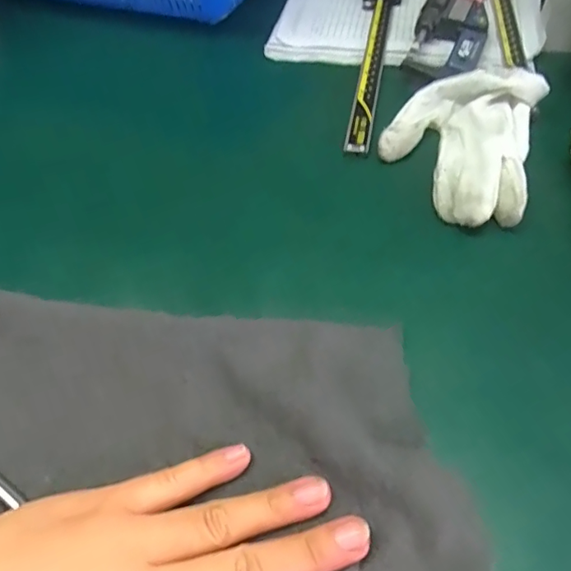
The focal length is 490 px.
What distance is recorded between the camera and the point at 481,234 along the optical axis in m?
0.286

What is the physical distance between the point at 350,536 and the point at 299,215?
42.8 centimetres

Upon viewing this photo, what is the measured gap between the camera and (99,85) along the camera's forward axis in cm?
48.6

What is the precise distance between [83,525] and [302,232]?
0.439 m

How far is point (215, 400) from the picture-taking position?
8.84 inches

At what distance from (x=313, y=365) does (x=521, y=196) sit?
15.5 cm

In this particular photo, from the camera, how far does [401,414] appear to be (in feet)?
0.727

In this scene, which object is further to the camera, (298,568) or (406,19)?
(406,19)

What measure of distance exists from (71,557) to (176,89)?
1.427 ft

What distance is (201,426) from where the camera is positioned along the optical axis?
0.726 feet

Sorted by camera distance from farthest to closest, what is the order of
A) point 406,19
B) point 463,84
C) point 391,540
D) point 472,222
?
point 406,19 > point 463,84 > point 472,222 > point 391,540

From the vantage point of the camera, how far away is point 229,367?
22.9cm

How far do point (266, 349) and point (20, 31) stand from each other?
427mm

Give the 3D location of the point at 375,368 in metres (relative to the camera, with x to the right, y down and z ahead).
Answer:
(0.042, 0.038, 0.230)

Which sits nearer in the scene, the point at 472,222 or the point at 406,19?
the point at 472,222

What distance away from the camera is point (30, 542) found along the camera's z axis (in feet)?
0.555

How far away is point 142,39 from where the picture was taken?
0.458 m

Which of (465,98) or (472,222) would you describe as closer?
(472,222)

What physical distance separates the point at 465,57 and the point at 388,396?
0.894 ft

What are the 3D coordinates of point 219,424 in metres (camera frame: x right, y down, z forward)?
(-0.029, 0.062, 0.220)

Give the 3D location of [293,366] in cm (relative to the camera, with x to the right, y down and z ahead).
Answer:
(0.4, 3.7, 22.4)

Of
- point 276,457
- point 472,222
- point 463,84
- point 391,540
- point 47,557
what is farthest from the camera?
point 463,84

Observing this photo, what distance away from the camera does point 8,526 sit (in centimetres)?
17.5
